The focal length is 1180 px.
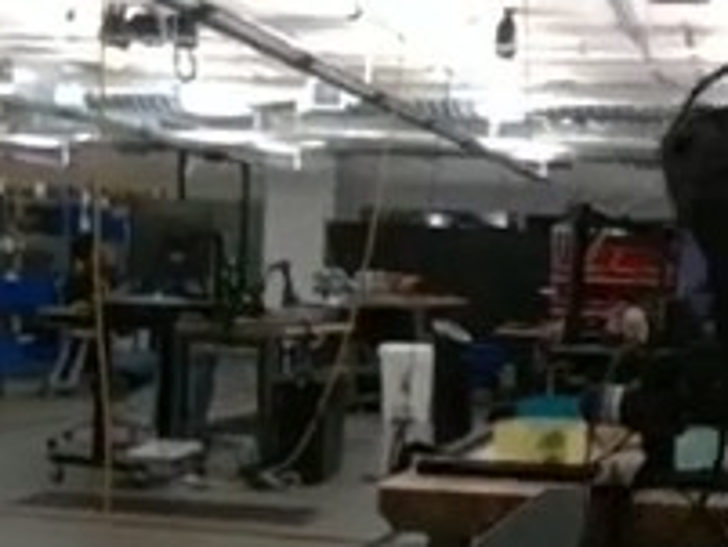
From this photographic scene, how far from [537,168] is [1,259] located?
2543 mm

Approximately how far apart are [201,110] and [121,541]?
6.844 ft

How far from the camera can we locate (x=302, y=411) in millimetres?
5752

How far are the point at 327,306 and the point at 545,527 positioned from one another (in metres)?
5.641

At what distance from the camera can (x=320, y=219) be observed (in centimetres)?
585.3

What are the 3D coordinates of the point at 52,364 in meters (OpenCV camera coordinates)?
(-1.488, 0.459, 6.285)

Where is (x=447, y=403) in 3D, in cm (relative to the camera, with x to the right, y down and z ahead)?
(33.2, 51.0, 462.7)

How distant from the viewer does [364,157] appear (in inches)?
229.09

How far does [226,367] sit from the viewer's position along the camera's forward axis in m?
5.974

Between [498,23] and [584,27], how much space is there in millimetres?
408

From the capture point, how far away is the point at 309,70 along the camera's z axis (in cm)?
572.6

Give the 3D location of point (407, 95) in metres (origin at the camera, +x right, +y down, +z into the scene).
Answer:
(0.225, -0.838, 5.720)

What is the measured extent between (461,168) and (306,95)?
80.0 cm

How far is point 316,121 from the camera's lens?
19.116 ft

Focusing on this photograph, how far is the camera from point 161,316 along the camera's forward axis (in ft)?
19.047

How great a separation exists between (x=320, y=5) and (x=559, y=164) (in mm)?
1321

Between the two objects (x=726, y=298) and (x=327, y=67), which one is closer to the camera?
(x=726, y=298)

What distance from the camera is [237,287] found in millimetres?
5826

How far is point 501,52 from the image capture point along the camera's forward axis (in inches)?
216.32
